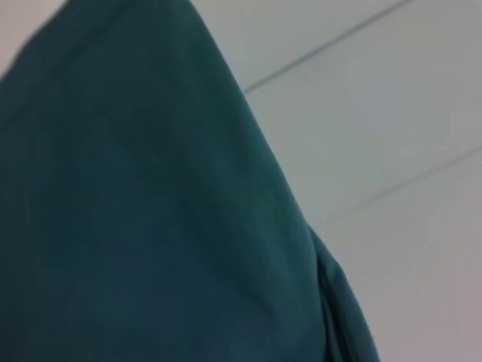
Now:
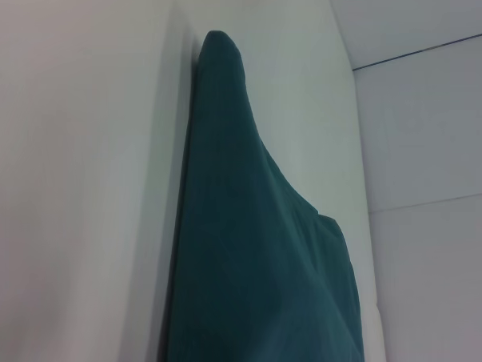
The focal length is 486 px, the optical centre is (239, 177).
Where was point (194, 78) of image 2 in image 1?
out of view
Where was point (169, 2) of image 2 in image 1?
out of view
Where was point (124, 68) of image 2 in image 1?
out of view
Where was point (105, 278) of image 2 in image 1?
out of view
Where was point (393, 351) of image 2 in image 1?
out of view
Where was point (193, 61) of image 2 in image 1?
out of view
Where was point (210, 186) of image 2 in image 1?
out of view
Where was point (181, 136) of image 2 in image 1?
out of view
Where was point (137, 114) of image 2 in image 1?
out of view
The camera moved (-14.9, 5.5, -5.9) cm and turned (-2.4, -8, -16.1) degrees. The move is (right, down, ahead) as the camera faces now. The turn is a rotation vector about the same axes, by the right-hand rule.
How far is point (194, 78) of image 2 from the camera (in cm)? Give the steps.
In image 1: out of view, so can't triangulate
Depth by eye ~ 32.5 cm
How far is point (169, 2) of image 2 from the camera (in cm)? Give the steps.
In image 1: out of view, so can't triangulate
Depth by eye ~ 31.3 cm
